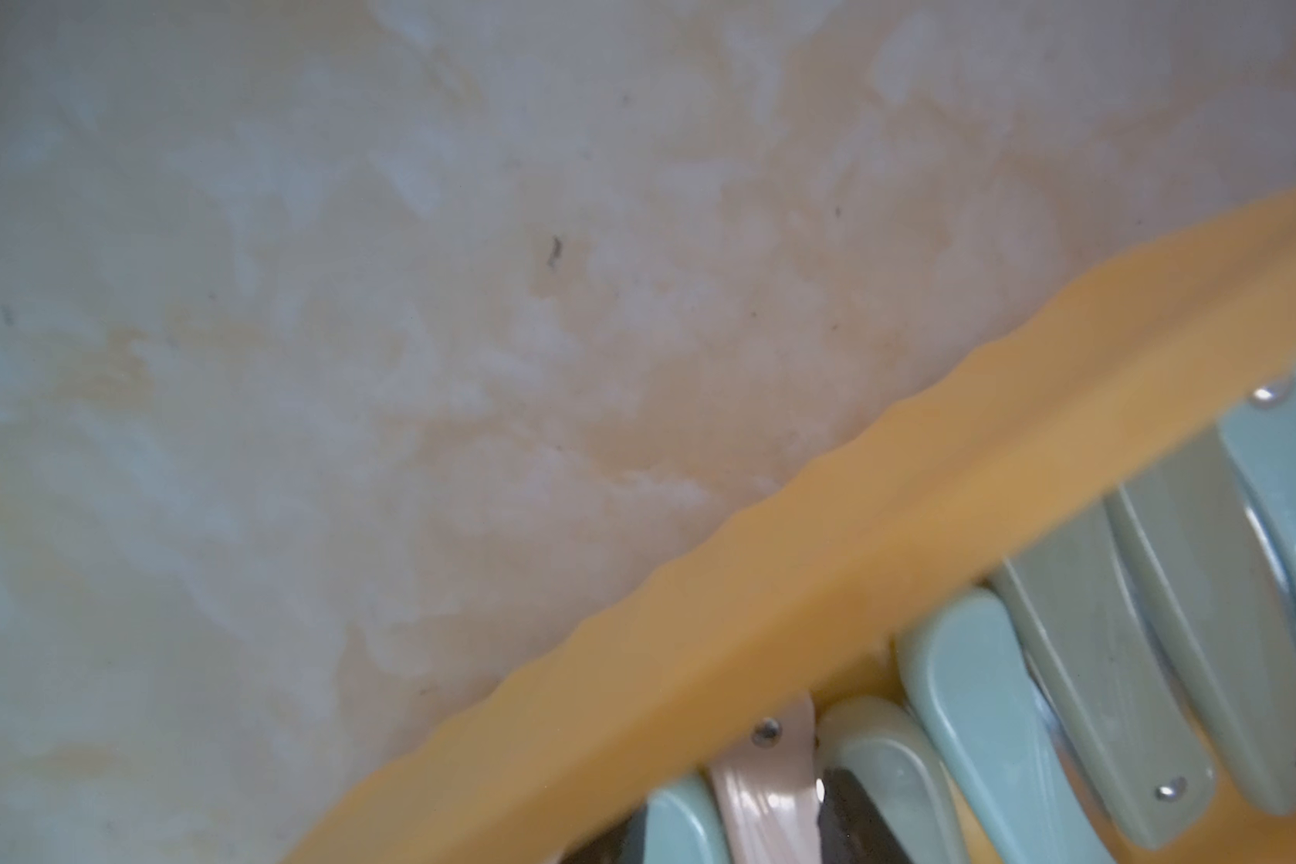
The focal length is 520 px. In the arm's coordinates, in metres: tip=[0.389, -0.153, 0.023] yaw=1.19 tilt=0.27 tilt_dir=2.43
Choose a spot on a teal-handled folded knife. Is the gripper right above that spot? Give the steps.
Teal-handled folded knife: at (681, 850)
Where the gripper would land: (712, 774)
Gap right in the image ~ -0.006 m
Gap up in the image ~ -0.013 m
Image right, in the arm's axes = (cos(yaw), sin(yaw)) = (cos(1.19), sin(1.19)) = (0.372, 0.928)
Image up, in the arm's axes = (-sin(yaw), cos(yaw)) = (-0.928, 0.372)
Move = gap right * image right + gap up * image up = -0.006 * (0.372, 0.928) + (-0.013) * (-0.928, 0.372) = (0.010, -0.010) m
New position = tip + move = (0.389, -0.153) + (0.010, -0.010) = (0.399, -0.163) m
Length of the move = sqrt(0.010**2 + (-0.010)**2) = 0.014 m
Lined up (within 0.02 m)? 0.014 < 0.02, so yes
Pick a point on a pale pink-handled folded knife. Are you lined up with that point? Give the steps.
Pale pink-handled folded knife: at (767, 790)
Where the gripper would land: (712, 774)
Gap right in the image ~ 0.010 m
Gap up in the image ~ -0.004 m
Image right, in the arm's axes = (cos(yaw), sin(yaw)) = (cos(1.19), sin(1.19)) = (0.372, 0.928)
Image up, in the arm's axes = (-sin(yaw), cos(yaw)) = (-0.928, 0.372)
Move = gap right * image right + gap up * image up = 0.010 * (0.372, 0.928) + (-0.004) * (-0.928, 0.372) = (0.007, 0.008) m
New position = tip + move = (0.389, -0.153) + (0.007, 0.008) = (0.396, -0.145) m
Length of the move = sqrt(0.007**2 + 0.008**2) = 0.011 m
Lined up (within 0.02 m)? 0.011 < 0.02, so yes
